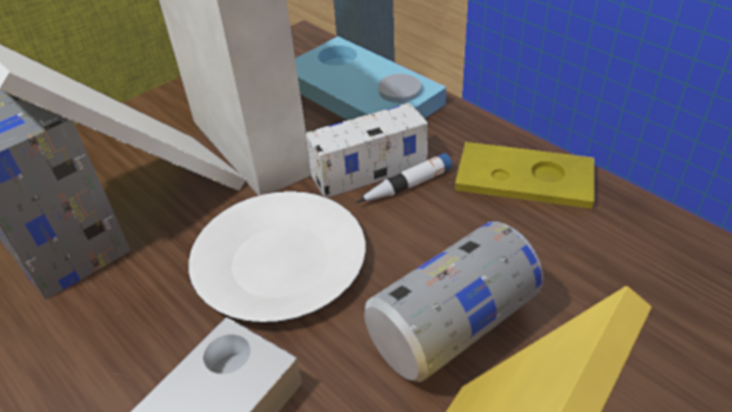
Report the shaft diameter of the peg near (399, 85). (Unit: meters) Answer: 0.046
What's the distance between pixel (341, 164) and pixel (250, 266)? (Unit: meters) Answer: 0.123
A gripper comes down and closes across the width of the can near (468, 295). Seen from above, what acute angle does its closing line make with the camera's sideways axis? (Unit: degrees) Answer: 55
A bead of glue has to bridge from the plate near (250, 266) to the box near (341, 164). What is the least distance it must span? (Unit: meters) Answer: 0.014
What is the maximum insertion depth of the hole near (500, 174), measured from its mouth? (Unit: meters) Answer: 0.004
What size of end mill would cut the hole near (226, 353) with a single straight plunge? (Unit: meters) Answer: 0.032
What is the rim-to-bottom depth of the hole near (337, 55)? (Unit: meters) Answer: 0.017
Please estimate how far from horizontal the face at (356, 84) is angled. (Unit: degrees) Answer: 0
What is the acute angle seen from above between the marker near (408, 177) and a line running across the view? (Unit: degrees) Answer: 31
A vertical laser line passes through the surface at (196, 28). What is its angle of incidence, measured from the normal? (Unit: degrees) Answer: 90
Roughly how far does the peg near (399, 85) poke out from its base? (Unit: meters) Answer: 0.007
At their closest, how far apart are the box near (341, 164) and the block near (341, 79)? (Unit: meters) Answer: 0.015
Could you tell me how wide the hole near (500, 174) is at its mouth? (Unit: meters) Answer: 0.017
